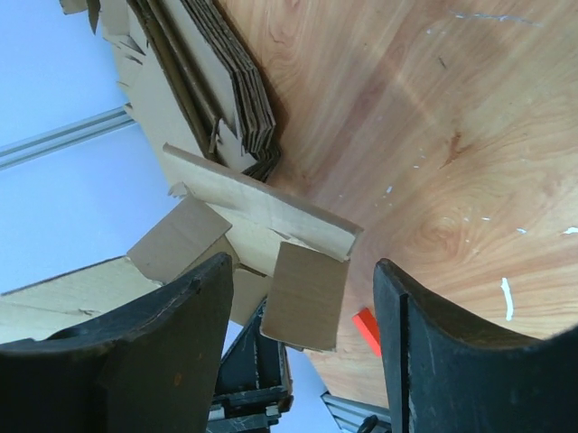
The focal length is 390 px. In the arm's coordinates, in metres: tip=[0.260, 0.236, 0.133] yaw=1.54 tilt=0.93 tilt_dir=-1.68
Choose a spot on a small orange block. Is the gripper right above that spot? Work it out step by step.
Small orange block: pixel (365, 322)
Spot straight below the gripper: (492, 148)
Error right in the picture ≈ -0.055 m
Error up in the picture ≈ -0.253 m
Picture right, in the arm's axes = (cos(yaw), sin(yaw)) = (cos(1.54), sin(1.54)) = (0.031, 1.000)
Picture up, in the arm's axes = (-sin(yaw), cos(yaw)) = (-1.000, 0.031)
Move = error right × picture right + error up × picture up = -0.055 × (0.031, 1.000) + (-0.253) × (-1.000, 0.031) = (0.251, -0.063) m
Goal = tip + move = (0.260, 0.236) + (0.251, -0.063) = (0.511, 0.173) m
Length of the move = √(0.251² + (-0.063)²) = 0.259 m
Lined up (within 0.02 m)? 0.259 ≥ 0.02, so no
